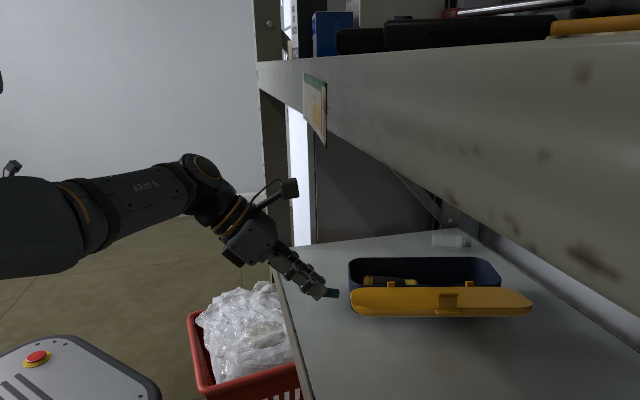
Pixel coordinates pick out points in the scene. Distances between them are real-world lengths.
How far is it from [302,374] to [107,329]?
0.973 m

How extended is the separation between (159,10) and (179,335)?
1517mm

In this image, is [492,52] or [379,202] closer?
[492,52]

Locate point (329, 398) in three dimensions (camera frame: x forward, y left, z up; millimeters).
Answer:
(535, -13, -261)

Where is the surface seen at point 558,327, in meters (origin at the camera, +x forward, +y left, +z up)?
(0.665, -0.390, -0.209)

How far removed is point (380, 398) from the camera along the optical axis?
1.751 feet

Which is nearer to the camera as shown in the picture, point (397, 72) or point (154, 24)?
point (397, 72)

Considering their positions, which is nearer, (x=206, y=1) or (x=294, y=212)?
(x=294, y=212)

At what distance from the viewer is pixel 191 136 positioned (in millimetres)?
2139

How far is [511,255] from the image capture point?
106.2 cm

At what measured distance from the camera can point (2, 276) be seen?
0.290m

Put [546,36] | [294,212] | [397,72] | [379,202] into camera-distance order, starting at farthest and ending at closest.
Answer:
[294,212]
[379,202]
[546,36]
[397,72]

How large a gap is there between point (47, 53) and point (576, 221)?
2.327 m

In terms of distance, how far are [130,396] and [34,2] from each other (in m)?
1.900

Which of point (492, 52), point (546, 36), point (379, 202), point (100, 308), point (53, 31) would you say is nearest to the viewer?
point (492, 52)

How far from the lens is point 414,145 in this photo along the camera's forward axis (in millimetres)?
166

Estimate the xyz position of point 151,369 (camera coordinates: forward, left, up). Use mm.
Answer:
(1118, 463, -466)

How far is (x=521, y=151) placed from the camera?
0.105m

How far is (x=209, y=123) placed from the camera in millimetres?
2139

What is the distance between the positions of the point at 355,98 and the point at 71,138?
2.190 m

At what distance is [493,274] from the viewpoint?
72.7 cm

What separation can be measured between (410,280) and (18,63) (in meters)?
2.061

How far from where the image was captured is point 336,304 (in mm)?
743
